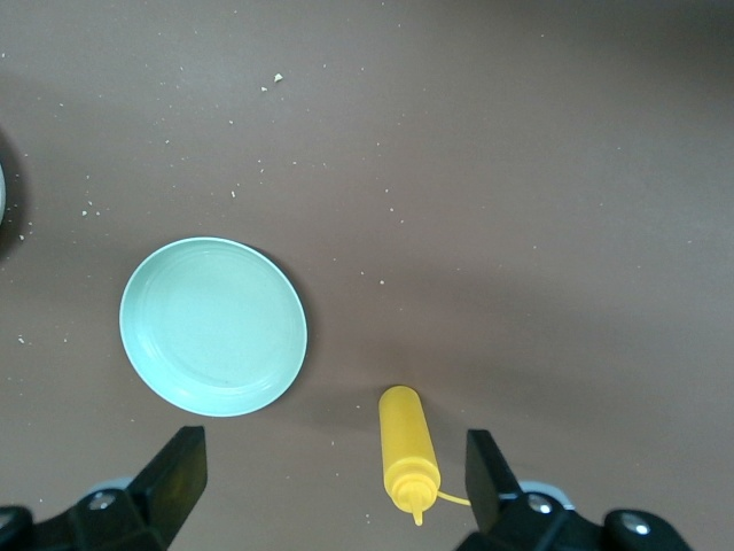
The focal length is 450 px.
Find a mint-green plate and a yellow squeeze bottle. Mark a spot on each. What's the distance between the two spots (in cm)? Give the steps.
Mint-green plate: at (212, 320), depth ~ 48.4 cm
Yellow squeeze bottle: at (408, 458), depth ~ 37.2 cm
Gap across the image ~ 23.0 cm
Depth gap = 48.4 - 37.2 = 11.2 cm
Straight-line distance = sqrt(gap across the image**2 + depth gap**2) = sqrt(23.0**2 + 11.2**2) = 25.6 cm
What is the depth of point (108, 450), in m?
0.530
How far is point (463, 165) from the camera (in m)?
0.445
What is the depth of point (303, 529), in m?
0.549
